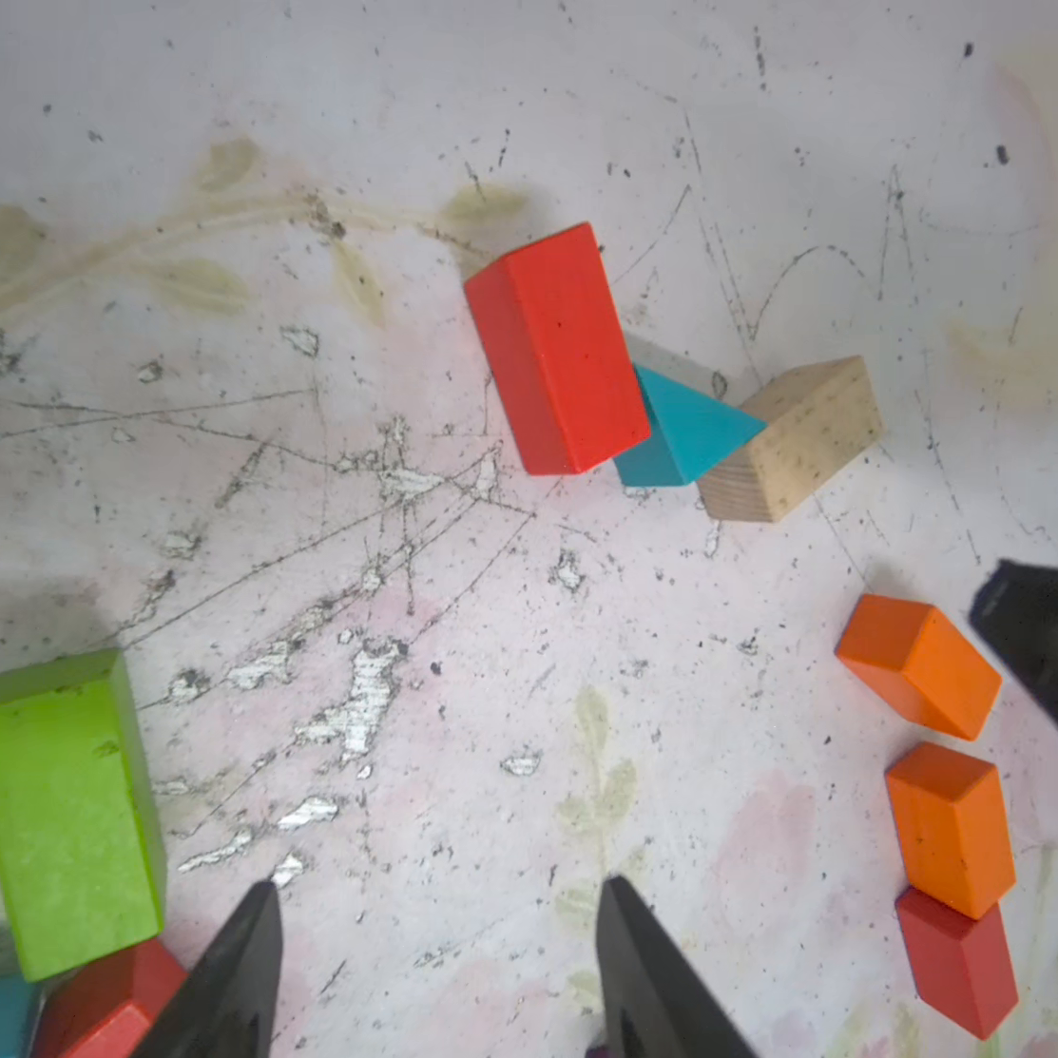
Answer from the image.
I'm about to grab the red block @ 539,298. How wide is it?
0.039 m
